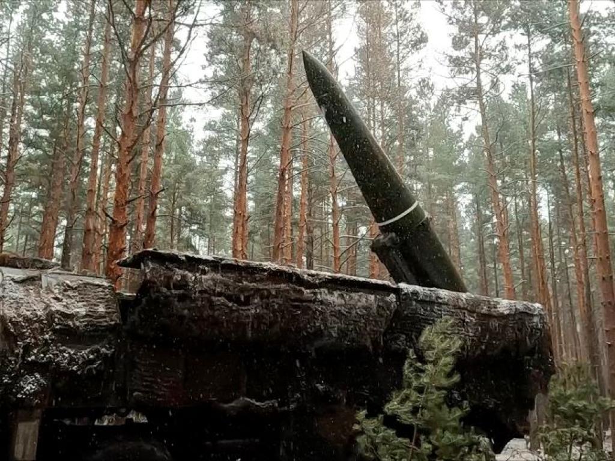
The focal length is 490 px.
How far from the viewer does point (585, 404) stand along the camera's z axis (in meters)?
3.28

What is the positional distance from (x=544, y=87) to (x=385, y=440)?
18009 mm

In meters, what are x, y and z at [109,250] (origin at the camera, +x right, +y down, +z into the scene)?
(-1.91, 0.19, 4.78)

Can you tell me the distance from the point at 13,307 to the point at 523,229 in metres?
27.3

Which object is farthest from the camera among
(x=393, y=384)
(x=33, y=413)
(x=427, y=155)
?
(x=427, y=155)

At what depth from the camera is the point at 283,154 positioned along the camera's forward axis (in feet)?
34.5

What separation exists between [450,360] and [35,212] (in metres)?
24.1

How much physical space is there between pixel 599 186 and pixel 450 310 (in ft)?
18.9

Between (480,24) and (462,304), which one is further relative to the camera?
(480,24)

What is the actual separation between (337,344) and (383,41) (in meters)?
15.9

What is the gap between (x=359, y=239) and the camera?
1123 cm

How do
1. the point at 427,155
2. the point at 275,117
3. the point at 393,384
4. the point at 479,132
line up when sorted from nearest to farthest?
the point at 393,384, the point at 275,117, the point at 479,132, the point at 427,155

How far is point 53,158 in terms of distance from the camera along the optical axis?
16797 mm

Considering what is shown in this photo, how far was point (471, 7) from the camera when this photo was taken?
14828mm

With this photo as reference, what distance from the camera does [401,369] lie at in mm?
3895

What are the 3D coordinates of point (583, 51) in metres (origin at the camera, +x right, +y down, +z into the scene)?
(4.69, -3.05, 8.40)

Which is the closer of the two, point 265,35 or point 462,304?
point 462,304

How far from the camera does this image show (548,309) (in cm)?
1377

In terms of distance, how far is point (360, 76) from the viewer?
1812 centimetres

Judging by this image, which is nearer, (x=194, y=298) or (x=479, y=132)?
(x=194, y=298)

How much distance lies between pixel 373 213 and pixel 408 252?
1.86 ft

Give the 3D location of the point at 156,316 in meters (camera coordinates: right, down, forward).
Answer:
(-0.85, 0.49, 2.78)

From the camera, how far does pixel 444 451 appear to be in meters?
2.83
